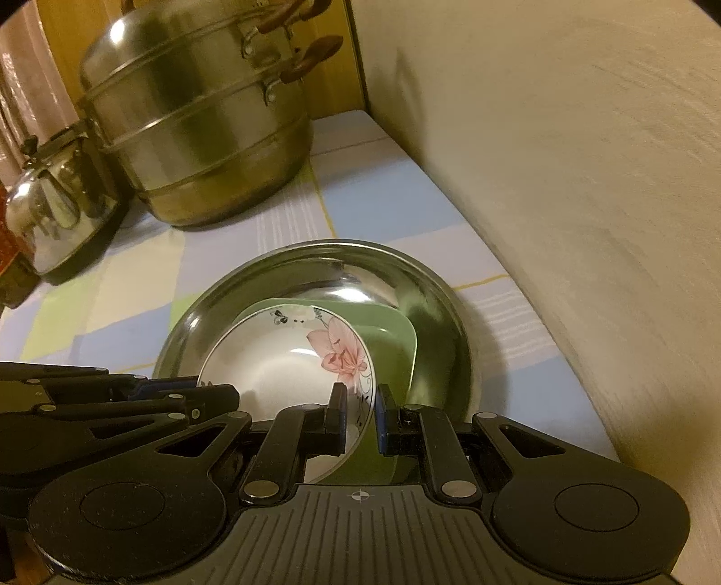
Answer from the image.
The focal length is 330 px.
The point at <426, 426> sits 8 cm from the camera.
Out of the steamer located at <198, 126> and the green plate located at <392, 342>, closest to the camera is the green plate.
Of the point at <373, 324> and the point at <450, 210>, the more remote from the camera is the point at <450, 210>.
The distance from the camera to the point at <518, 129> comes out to 18 cm.
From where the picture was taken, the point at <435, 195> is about 33 cm away.
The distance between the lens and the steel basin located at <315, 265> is 25 cm.
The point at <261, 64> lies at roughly 26 cm from the camera.
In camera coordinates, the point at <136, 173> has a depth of 31 cm.
